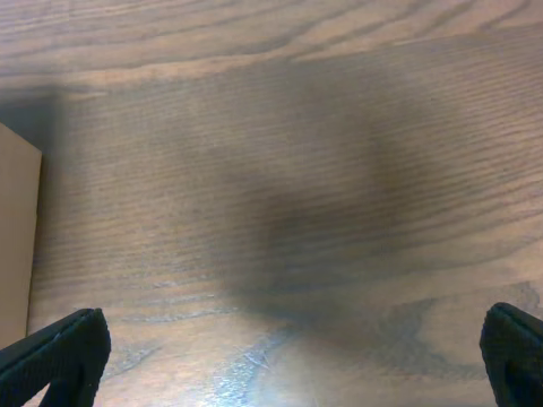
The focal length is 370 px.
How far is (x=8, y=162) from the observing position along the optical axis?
215mm

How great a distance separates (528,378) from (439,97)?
0.22m

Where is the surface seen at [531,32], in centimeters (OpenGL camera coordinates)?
(19.5, 12.8, -26.5)

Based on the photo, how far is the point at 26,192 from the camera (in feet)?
0.76

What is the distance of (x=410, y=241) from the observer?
219 millimetres

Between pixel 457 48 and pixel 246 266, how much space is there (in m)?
0.22

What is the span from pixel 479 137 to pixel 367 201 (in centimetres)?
9.0

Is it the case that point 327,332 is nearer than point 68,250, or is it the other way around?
point 327,332

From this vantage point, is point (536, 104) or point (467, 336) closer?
point (467, 336)

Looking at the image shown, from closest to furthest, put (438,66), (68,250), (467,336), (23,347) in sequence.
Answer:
(23,347) → (467,336) → (68,250) → (438,66)

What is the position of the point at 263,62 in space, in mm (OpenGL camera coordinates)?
(-6, 105, -273)

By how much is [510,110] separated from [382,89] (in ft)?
0.29

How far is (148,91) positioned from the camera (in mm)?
271

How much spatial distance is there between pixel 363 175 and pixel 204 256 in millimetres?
113

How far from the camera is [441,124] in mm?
244

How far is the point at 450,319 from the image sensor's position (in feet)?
0.67

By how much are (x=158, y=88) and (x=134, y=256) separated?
12.4 centimetres

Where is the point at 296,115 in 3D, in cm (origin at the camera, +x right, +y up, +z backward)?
(1.8, 6.1, -25.5)

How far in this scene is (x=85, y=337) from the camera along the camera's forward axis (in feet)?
0.29

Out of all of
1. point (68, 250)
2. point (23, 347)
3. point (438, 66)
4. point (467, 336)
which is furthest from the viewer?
point (438, 66)

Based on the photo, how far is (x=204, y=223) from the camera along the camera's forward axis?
9.18 inches

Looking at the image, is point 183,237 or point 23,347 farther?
point 183,237

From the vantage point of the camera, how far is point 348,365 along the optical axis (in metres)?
0.20
